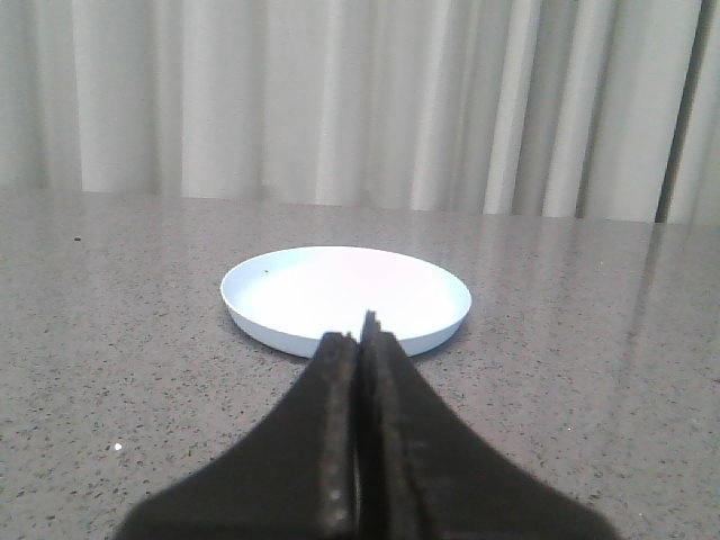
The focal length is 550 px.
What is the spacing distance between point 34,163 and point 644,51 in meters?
0.828

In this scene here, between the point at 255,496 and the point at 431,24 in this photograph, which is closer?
the point at 255,496

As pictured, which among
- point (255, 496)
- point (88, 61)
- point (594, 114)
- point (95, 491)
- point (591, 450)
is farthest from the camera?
point (594, 114)

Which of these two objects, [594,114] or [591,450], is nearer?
[591,450]

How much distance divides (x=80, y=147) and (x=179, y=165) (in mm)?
124

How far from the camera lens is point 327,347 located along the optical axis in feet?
0.365

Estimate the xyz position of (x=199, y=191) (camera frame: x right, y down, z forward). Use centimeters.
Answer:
(-21.8, -7.2, 74.6)

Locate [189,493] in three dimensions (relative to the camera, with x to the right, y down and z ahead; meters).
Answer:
(-0.019, 0.027, 0.061)

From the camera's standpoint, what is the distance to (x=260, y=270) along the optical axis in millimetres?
455

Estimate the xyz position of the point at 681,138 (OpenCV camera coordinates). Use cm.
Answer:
(43.8, -14.5, 76.1)

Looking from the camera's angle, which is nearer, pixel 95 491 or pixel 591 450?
pixel 95 491

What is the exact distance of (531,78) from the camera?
0.724 metres

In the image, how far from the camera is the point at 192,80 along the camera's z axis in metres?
0.705

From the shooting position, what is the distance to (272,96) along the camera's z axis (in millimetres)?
735

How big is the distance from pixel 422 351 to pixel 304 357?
0.076 meters

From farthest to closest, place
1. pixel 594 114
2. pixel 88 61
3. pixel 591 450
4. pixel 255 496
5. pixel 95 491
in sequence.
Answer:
1. pixel 594 114
2. pixel 88 61
3. pixel 591 450
4. pixel 95 491
5. pixel 255 496

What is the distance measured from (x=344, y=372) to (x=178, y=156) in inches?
28.03

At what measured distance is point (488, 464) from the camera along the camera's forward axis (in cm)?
7.1

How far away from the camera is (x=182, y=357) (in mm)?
336

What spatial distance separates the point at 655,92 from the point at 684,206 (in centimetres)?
16.9

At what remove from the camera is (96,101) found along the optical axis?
0.708 meters

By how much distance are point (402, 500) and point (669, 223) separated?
830mm

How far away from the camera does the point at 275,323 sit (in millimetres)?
387
